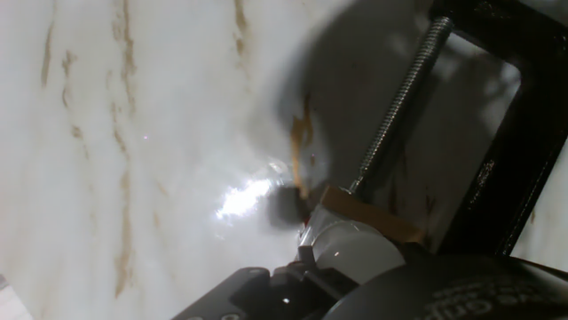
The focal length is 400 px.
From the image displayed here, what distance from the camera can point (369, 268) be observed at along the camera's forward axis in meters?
0.181

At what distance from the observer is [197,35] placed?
308mm

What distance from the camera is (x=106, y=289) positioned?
310 mm

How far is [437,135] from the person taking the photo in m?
0.311

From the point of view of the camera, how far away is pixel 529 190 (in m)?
0.298

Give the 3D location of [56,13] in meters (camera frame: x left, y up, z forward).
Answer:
(0.178, 0.112, 0.306)

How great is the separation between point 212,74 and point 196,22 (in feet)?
0.134

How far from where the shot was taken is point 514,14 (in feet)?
0.972

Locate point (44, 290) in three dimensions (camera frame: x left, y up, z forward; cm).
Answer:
(18.8, -9.9, 30.9)

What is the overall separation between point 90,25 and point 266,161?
0.169 meters

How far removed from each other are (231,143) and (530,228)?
0.789 feet

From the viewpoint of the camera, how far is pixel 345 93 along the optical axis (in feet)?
1.018

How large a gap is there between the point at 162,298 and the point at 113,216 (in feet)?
0.241

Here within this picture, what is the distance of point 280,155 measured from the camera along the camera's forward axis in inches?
12.21

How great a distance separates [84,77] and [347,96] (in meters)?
0.201

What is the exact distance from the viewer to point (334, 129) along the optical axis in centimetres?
31.0

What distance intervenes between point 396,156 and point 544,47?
135mm

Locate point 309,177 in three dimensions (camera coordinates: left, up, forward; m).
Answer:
(-0.015, -0.012, 0.311)
